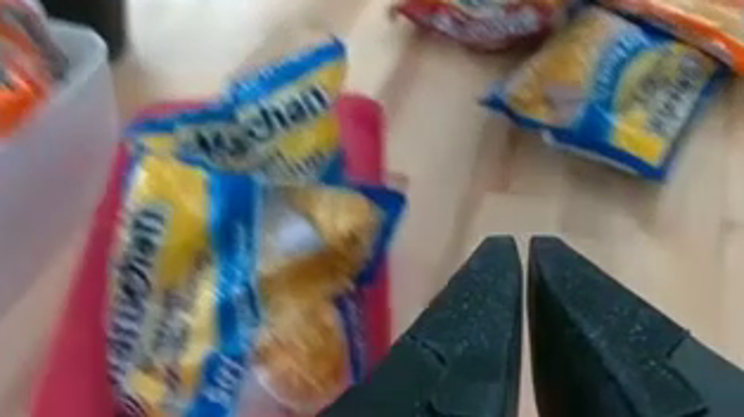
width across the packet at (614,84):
100 millimeters.
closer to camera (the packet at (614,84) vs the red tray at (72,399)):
The red tray.
